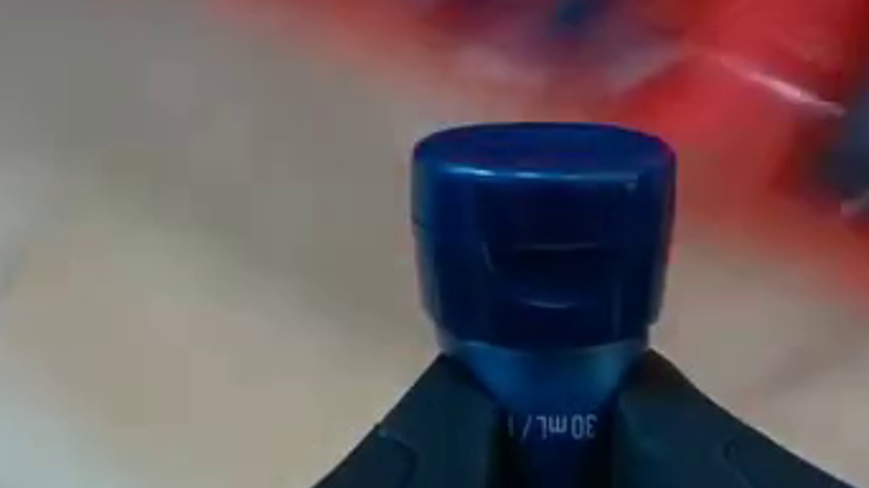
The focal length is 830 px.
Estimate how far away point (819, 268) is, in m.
0.225
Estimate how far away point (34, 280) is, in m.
0.241
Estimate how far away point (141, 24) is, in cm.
23.2
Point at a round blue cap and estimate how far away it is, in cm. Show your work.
Location: (539, 194)
Opposite edges: (415, 236), (669, 236)
Size in pixels = 669 - 415 = 254 px
Real size ≈ 2.6 cm
Distance from the camera = focal length × real size / size in pixels = 830 × 2.6 / 254 = 8.5 cm
